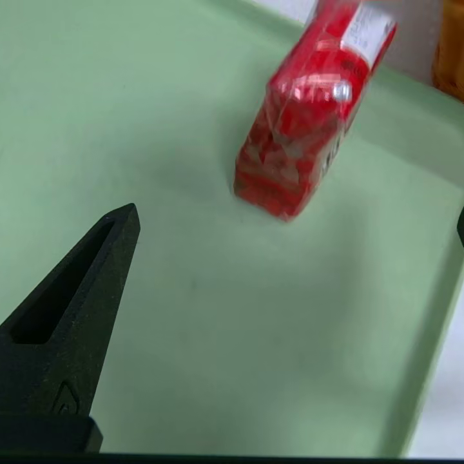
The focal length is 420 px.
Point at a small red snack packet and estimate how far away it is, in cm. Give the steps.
Location: (316, 86)
Edge pixels: (268, 83), (350, 124)
Apparent span = √((350 - 268)² + (124 - 83)²) = 92 px
True span ≈ 2.7 cm
Depth = focal length · true span / apparent span = 420 · 2.7 / 92 = 12.3 cm
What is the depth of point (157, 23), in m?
0.232
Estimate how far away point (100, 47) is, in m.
0.223
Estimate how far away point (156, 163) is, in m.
0.204
